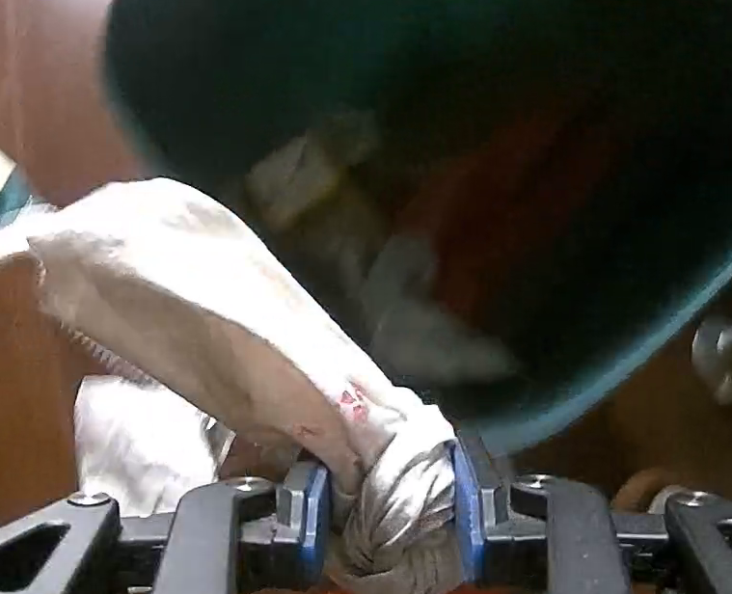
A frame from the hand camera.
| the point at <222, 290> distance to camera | 12.5 centimeters. |
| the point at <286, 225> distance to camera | 36.9 centimeters. |
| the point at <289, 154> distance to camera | 36.4 centimeters. |
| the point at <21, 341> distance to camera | 44.5 centimeters. |
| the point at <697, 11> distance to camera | 24.6 centimeters. |
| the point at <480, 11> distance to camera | 32.7 centimeters. |
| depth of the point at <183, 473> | 44.0 centimeters. |
